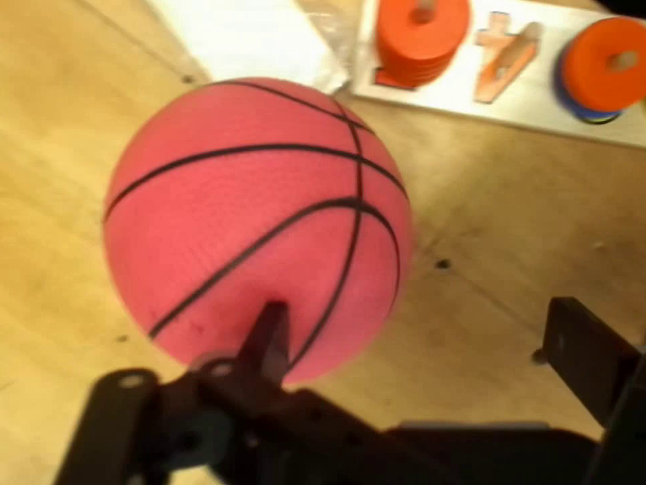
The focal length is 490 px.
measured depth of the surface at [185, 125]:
15.2 centimetres
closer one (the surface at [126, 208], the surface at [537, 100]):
The surface at [126, 208]
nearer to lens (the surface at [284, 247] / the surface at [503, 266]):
The surface at [284, 247]
